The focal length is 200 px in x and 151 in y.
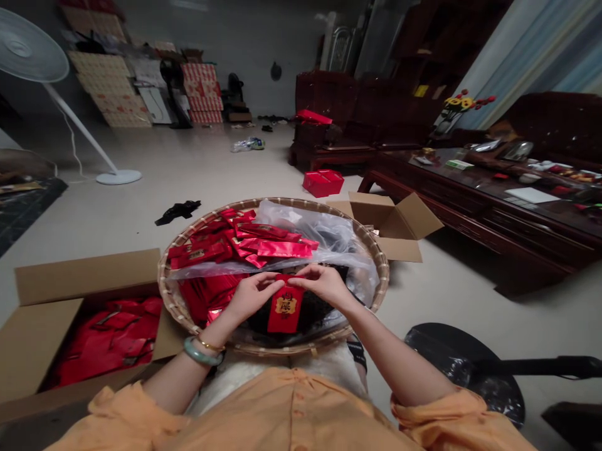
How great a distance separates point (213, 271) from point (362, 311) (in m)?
0.379

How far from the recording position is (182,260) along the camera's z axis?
529mm

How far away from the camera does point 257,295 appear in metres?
0.326

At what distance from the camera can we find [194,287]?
0.500m

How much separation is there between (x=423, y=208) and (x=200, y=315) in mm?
1111

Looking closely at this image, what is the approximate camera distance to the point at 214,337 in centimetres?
29.9

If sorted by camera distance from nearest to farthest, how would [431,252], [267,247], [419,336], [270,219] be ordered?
[267,247]
[270,219]
[419,336]
[431,252]

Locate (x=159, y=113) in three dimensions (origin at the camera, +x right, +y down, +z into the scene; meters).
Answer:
(-2.557, -2.683, 3.412)

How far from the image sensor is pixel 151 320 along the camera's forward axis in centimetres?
65.5

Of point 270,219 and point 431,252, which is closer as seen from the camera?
point 270,219

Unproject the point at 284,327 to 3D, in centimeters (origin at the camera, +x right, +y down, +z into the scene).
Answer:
(-3.1, 25.9, 37.4)

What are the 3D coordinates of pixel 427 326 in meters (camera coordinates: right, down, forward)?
(0.566, 0.598, 0.898)

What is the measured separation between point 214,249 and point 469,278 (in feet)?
4.827

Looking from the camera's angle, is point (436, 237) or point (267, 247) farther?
point (436, 237)

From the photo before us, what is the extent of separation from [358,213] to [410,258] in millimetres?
941

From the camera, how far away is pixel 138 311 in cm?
66.4

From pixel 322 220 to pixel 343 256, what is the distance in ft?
0.670

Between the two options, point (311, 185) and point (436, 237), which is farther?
point (311, 185)

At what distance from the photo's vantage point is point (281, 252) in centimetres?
52.1

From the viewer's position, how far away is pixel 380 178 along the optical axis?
1568 millimetres

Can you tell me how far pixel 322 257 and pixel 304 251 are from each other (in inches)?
2.14

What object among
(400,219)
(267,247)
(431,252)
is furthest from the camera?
(431,252)

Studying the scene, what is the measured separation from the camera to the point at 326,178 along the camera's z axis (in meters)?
1.726
